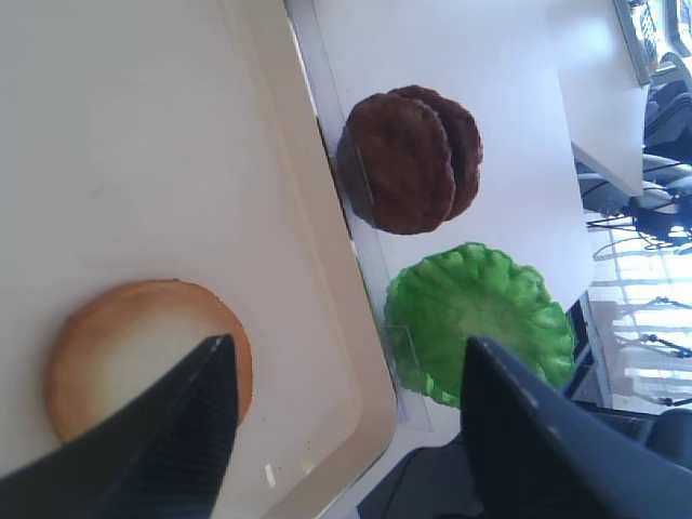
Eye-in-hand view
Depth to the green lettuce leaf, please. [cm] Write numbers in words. thirty-six centimetres
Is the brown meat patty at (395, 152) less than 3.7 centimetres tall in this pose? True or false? false
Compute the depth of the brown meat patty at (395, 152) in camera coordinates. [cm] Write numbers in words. thirty-two centimetres
